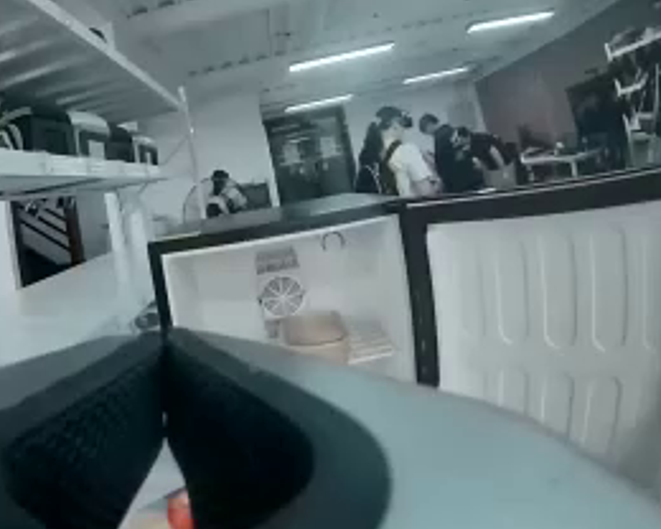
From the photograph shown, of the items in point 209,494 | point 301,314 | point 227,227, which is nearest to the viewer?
point 209,494

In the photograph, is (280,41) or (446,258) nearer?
(446,258)

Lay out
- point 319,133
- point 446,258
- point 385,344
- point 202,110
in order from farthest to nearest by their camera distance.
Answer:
1. point 319,133
2. point 202,110
3. point 385,344
4. point 446,258

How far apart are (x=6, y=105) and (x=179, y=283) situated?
758 millimetres

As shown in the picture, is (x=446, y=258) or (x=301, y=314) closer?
(x=446, y=258)

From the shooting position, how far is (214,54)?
3.846 metres

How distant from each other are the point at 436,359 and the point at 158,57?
397.9 cm

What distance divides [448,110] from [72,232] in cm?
549.3

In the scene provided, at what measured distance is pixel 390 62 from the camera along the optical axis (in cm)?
497.4

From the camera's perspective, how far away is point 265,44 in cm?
397.0

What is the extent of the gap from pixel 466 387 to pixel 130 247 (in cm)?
211.4

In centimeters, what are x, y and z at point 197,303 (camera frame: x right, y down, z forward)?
(-26.3, 8.9, 77.5)

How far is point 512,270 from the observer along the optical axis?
531mm

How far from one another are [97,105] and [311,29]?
10.134ft

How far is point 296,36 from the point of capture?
3971 mm

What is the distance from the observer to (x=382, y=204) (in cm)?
63.5

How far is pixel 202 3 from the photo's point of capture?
249.4cm

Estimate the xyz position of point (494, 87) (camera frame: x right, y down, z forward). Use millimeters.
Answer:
(2470, -2296, 5348)

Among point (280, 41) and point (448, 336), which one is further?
point (280, 41)

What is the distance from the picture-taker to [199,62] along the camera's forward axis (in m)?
3.959

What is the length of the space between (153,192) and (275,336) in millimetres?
4059

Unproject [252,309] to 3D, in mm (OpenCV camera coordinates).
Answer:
(-158, 97, 832)

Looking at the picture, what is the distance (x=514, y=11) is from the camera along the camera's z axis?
173.68 inches
